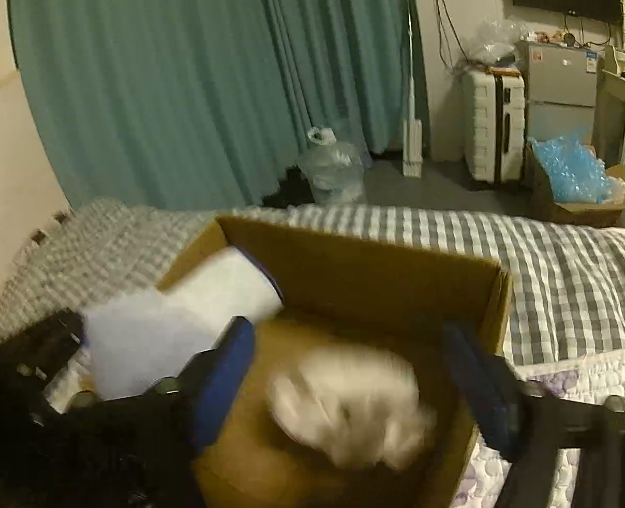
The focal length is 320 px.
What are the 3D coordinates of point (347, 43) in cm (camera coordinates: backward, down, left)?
(-162.4, -127.0, -17.8)

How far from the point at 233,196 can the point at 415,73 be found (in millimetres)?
1248

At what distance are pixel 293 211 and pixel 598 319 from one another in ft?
1.238

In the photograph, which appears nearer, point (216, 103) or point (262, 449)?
point (262, 449)

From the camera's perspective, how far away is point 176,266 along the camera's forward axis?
22.2cm

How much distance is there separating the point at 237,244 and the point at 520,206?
1.547 meters

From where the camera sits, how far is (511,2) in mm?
1042

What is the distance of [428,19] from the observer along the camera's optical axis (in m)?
1.327

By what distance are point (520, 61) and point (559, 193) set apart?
2.191 ft

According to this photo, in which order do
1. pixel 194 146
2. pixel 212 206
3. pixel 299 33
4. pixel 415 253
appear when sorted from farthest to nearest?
pixel 299 33
pixel 212 206
pixel 194 146
pixel 415 253

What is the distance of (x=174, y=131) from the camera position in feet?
3.789

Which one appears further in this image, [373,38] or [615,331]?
[373,38]

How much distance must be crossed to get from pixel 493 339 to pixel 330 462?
139 mm

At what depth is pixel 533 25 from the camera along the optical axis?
1067mm

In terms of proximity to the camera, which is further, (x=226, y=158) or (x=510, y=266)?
(x=226, y=158)

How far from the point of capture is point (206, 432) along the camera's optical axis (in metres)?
0.075

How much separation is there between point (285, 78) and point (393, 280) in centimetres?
199.0

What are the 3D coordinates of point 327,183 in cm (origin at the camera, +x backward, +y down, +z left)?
(-147.7, -32.9, -6.7)

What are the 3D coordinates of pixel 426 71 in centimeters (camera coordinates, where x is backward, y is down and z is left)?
(-153.2, -105.0, -63.2)

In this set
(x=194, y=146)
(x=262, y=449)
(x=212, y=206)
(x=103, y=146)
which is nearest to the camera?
(x=262, y=449)

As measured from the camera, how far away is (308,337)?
273 mm

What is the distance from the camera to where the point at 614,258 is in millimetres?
226

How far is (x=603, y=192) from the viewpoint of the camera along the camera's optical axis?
842 mm
